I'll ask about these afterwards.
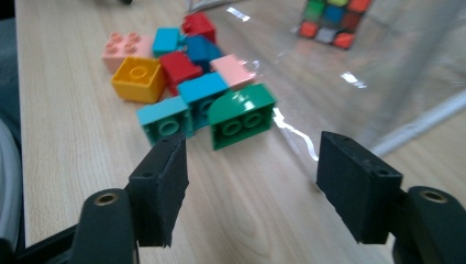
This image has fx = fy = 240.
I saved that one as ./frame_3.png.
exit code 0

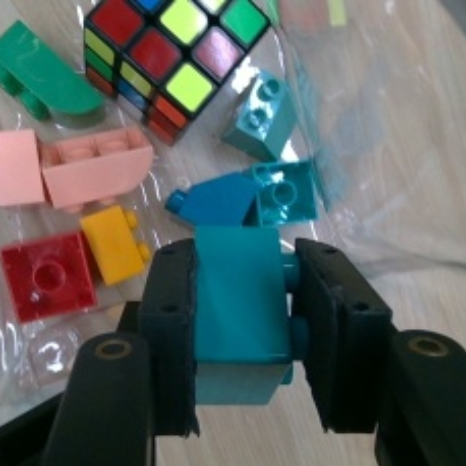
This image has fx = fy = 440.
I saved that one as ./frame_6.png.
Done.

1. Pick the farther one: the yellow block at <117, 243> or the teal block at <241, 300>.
yellow block
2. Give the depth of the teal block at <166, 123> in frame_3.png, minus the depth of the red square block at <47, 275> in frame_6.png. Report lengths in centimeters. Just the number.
-4.1
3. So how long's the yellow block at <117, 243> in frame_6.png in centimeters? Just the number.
3.2
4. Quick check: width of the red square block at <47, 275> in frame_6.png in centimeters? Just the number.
3.6
